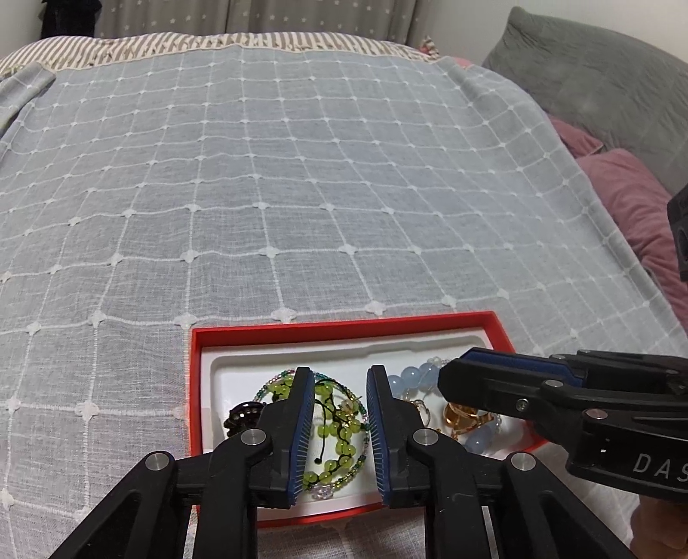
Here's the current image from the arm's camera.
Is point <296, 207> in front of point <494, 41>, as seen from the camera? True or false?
true

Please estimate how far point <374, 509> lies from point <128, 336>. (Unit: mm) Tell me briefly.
~188 mm

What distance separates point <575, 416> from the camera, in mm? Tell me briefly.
Approximately 70 mm.

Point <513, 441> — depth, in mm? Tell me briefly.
I'd estimate 151 mm.

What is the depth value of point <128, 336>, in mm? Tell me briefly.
Depth: 181 mm.

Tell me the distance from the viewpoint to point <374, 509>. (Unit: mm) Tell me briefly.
Looks like 107 mm.

